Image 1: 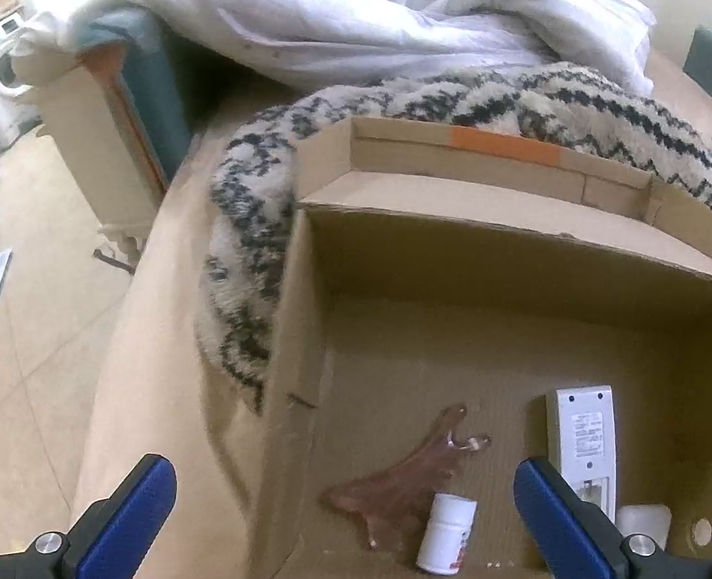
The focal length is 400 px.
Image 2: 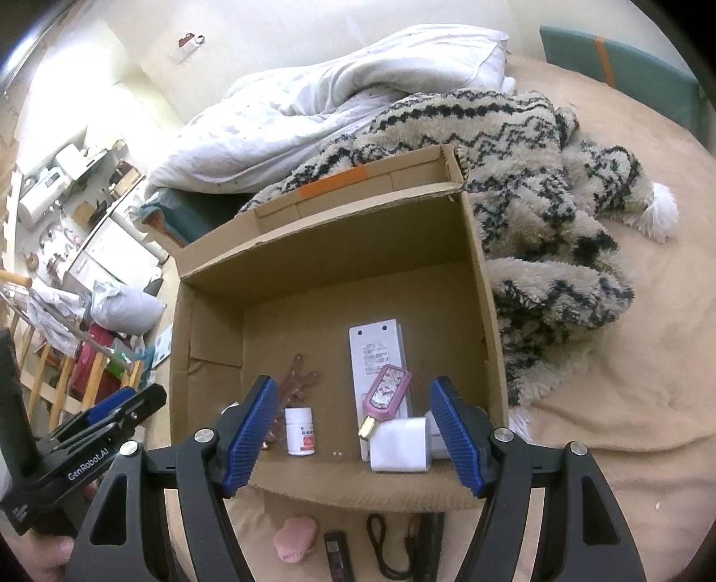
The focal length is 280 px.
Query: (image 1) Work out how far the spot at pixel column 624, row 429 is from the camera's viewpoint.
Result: 23.1 cm
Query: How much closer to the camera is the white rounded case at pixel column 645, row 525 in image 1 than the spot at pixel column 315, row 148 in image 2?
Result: 29.7 cm
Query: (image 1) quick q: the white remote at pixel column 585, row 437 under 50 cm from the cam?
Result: yes
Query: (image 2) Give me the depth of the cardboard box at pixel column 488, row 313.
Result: 13.6 cm
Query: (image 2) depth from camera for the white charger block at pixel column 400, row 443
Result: 18.0 cm
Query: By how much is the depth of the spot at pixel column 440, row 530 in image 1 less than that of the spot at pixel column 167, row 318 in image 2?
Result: 139.3 cm
